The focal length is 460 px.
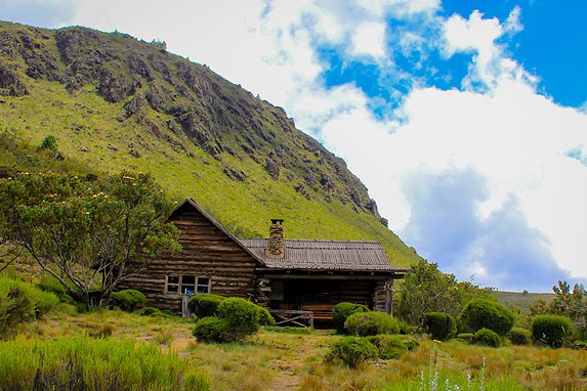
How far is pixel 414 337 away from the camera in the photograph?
18.2m

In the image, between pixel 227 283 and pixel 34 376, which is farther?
pixel 227 283

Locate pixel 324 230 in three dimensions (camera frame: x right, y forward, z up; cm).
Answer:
(500, 7375, -575)

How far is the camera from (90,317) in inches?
671

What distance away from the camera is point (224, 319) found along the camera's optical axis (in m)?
14.2

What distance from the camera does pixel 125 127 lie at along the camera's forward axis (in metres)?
73.8

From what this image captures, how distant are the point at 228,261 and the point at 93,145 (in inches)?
1735

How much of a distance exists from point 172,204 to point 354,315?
1031cm

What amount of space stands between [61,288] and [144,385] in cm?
1825

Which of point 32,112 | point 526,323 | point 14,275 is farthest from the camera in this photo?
point 32,112

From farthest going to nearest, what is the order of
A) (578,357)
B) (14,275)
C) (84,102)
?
(84,102), (14,275), (578,357)

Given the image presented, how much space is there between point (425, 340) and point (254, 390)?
35.1ft

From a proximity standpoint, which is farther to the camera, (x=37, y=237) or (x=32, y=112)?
(x=32, y=112)

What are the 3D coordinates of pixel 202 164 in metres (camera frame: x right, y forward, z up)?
(-15.35, 77.41, 5.24)

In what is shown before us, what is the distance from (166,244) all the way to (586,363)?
54.2 feet

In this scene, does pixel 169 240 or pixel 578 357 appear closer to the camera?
pixel 578 357

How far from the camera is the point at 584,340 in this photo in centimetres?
2198

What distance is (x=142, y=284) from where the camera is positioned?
24944mm

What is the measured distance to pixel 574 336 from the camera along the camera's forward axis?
67.6ft

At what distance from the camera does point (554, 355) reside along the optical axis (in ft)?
44.1

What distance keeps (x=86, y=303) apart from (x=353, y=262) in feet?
46.2

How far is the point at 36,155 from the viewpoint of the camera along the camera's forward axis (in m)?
41.2

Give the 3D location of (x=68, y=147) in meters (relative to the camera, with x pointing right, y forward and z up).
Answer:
(-27.54, 56.51, 5.80)
